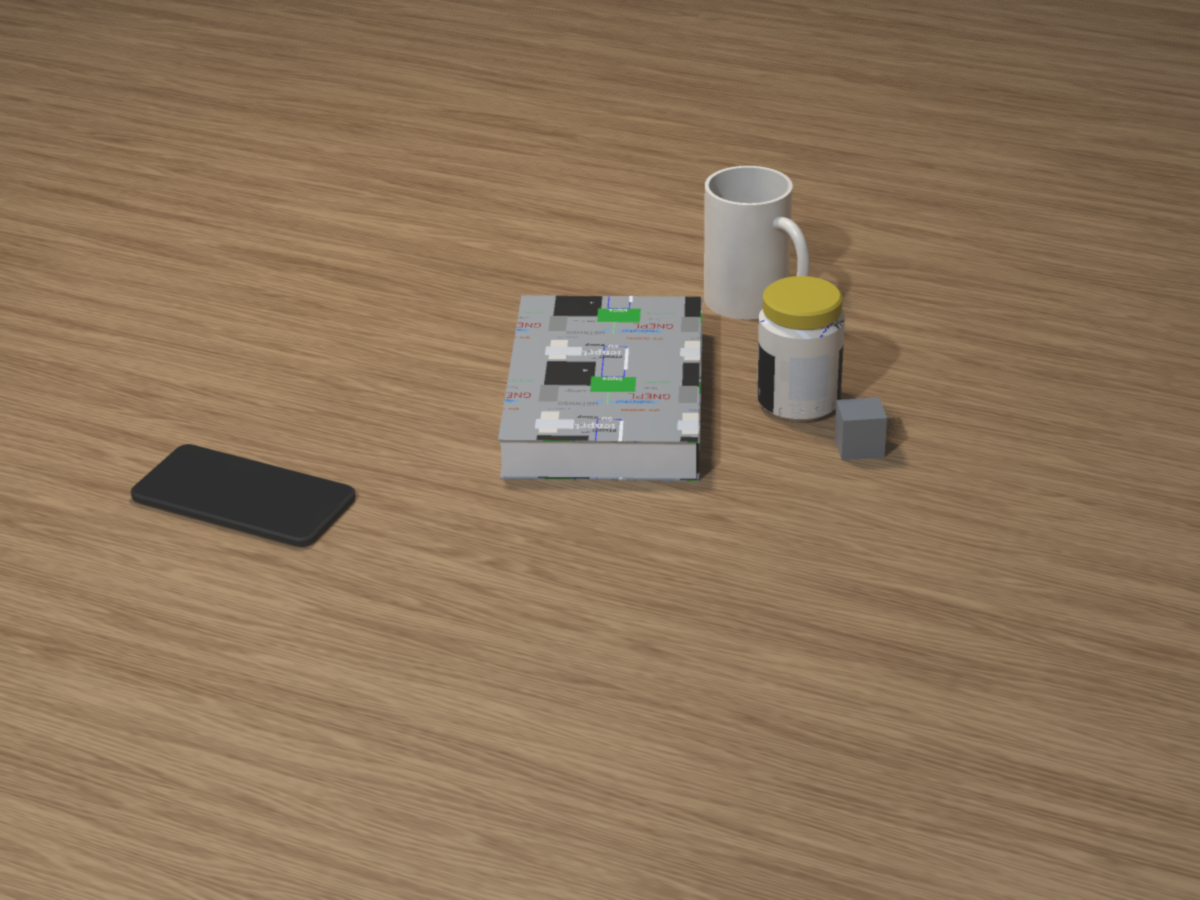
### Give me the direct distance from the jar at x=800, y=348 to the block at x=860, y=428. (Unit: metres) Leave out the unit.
0.07

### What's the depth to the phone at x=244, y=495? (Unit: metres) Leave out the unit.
1.54

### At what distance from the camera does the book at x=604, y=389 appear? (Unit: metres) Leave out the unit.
1.61

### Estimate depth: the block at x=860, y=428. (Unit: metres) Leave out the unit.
1.57

